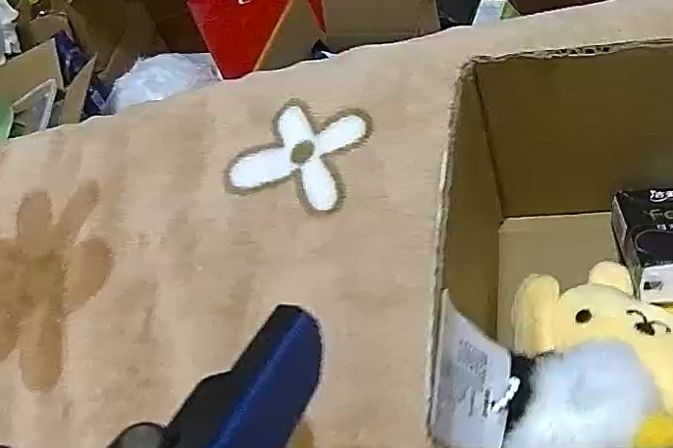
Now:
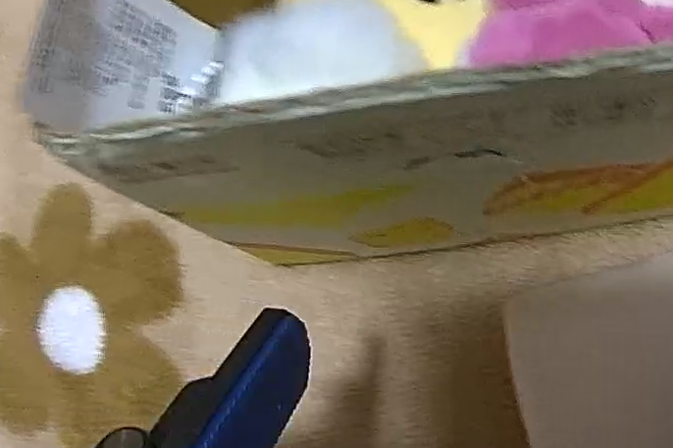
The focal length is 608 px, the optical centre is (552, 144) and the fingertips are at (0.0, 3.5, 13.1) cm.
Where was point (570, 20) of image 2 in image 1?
out of view
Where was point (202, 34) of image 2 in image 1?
[500, 355]
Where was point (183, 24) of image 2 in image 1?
[490, 349]
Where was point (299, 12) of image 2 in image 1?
[582, 357]
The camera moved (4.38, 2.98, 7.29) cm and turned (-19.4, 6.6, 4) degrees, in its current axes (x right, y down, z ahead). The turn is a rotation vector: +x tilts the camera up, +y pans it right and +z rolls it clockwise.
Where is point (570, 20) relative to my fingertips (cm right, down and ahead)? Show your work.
In image 1: out of view, so can't triangulate
Depth by eye ≈ 11.8 cm
Right of the camera = (x - centre x) · depth / focal length = (570 - 552) · 11.8 / 608 = 0.3 cm
Down from the camera = (y - centre y) · depth / focal length = (20 - 144) · 11.8 / 608 = -2.4 cm
Offset = (right, down, depth) - fingertips = (0.3, -2.4, 11.8) - (0.0, 3.5, 13.1) = (0.3, -5.9, -1.3) cm
Between the fingers? no
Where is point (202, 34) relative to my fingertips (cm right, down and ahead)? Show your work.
In image 1: (500, 355)
Lens distortion: too large to triangulate
Depth by eye ≈ 11.8 cm
Right of the camera ≈ -7.8 cm
Down from the camera ≈ -2.5 cm
Offset = (right, down, depth) - fingertips = (-7.8, -2.5, 11.8) - (0.0, 3.5, 13.1) = (-7.8, -6.0, -1.3) cm
Between the fingers? no
